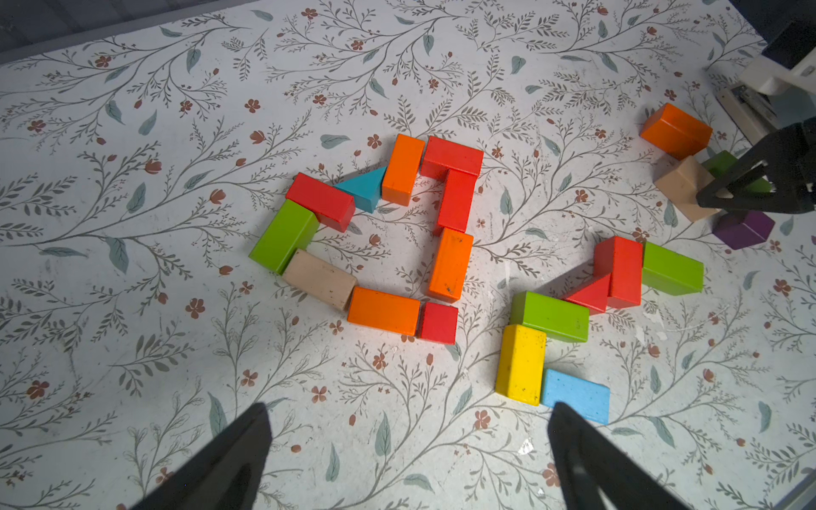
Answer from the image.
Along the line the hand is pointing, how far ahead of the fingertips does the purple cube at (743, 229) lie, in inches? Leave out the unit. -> 8.6
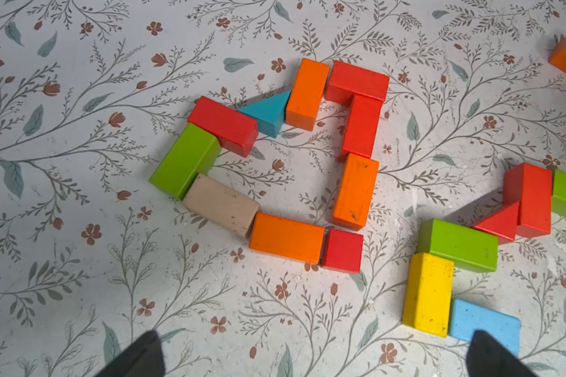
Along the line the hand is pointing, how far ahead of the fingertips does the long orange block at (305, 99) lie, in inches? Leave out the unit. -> 9.3
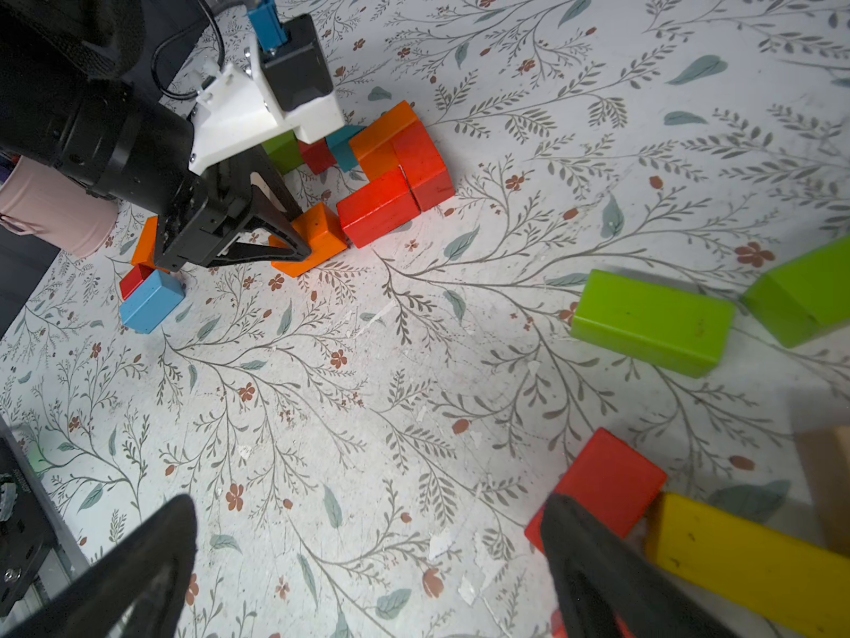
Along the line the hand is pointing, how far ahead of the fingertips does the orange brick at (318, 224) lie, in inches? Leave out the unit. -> 9.1
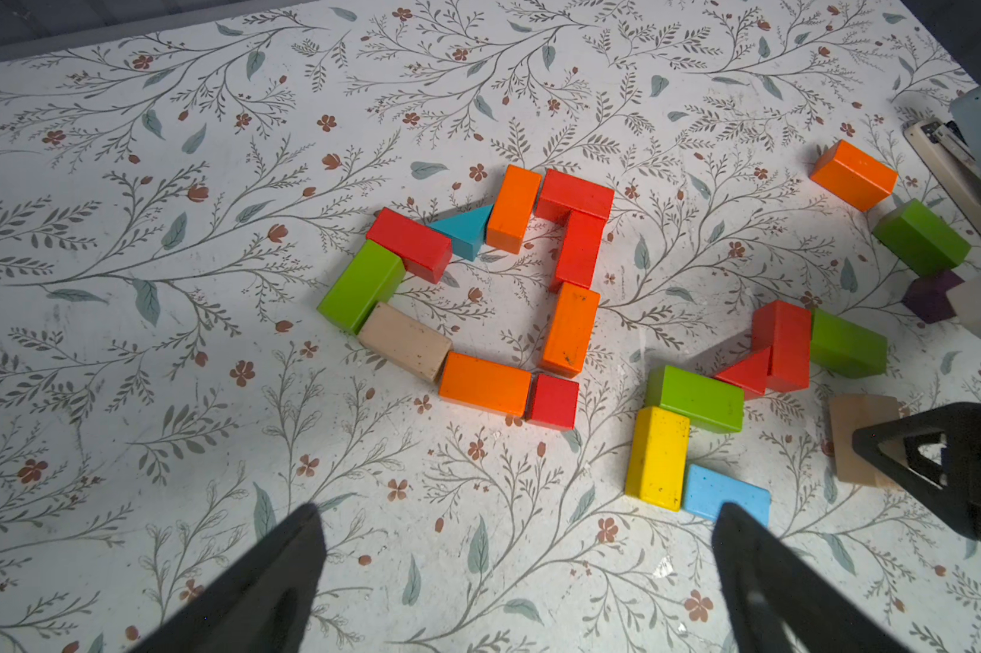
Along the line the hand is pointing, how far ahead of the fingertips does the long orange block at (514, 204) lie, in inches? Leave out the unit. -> 10.0
